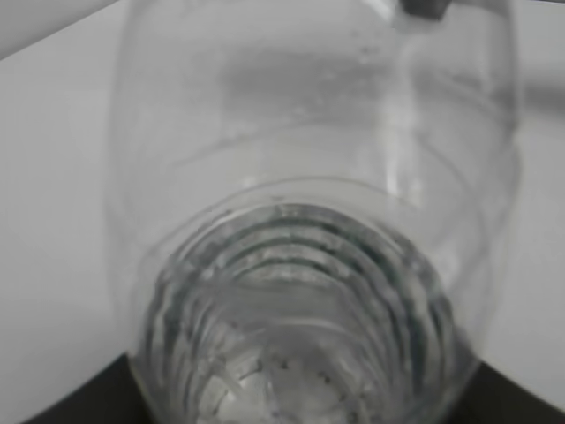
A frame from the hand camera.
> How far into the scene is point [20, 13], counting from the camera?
It's about 384 mm away.
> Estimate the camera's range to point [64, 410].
Close to 70 mm.
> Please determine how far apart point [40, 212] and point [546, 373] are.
They're about 239 mm apart.
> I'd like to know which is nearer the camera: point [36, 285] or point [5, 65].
Point [36, 285] is nearer the lens.
